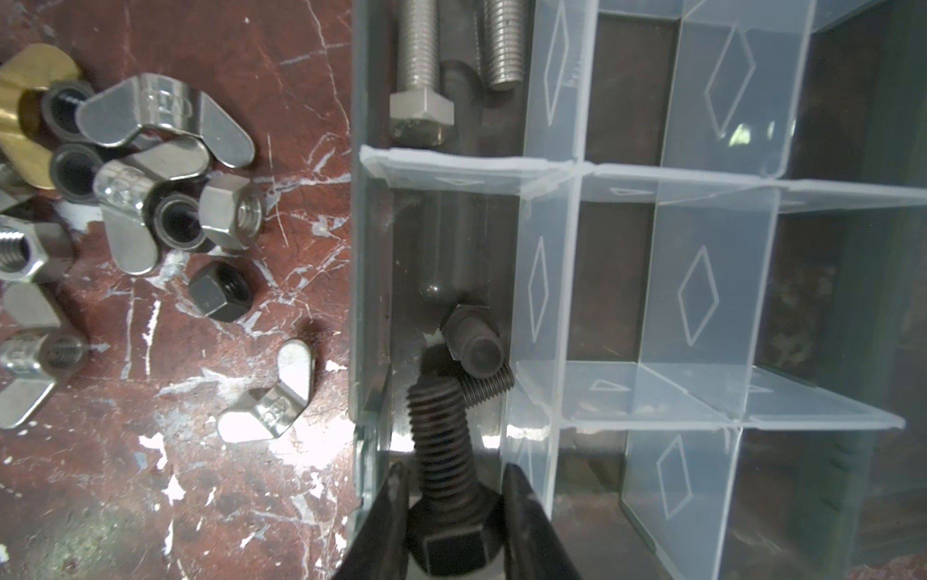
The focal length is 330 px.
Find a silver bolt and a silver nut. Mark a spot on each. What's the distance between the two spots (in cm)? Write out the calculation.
Silver bolt: at (503, 79), depth ≈ 12.8 cm
Silver nut: at (230, 202), depth ≈ 11.9 cm
Gap in the image plane ≈ 11.2 cm
Depth gap = 12.8 - 11.9 = 0.9 cm
Straight-line distance = sqrt(gap in the image plane^2 + depth gap^2) = sqrt(11.2^2 + 0.9^2) = 11.2 cm
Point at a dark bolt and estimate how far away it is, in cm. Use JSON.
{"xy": [474, 345], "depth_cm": 11.5}
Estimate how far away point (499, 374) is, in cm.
14.3
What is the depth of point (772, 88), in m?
0.100
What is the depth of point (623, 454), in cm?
17.1
